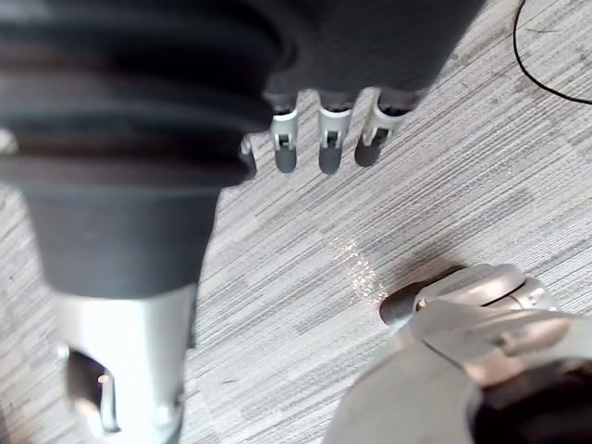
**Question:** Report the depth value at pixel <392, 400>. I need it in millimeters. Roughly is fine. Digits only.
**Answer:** 156

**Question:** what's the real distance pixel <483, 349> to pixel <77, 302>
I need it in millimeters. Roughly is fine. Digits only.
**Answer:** 210

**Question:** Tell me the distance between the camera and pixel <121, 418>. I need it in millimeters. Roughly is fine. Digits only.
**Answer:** 84

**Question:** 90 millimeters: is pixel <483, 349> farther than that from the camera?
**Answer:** yes

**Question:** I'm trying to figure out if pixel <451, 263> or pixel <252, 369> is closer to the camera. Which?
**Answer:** pixel <451, 263>

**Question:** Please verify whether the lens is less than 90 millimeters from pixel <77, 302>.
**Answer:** yes

